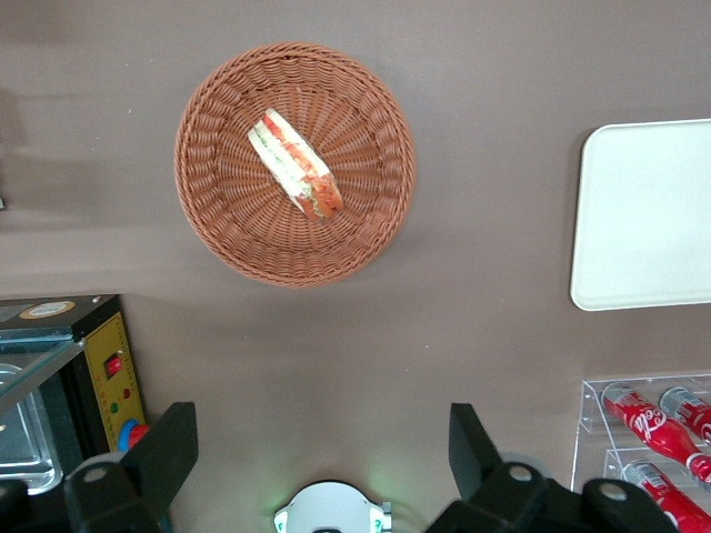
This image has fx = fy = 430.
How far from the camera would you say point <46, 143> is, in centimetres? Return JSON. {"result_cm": 56.2}
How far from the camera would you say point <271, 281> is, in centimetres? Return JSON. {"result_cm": 56.2}
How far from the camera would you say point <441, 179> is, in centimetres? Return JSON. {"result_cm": 59.1}
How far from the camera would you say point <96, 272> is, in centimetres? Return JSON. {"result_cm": 61.4}
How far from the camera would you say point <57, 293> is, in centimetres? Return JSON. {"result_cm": 62.1}
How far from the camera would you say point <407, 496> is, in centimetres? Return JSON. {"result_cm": 74.9}
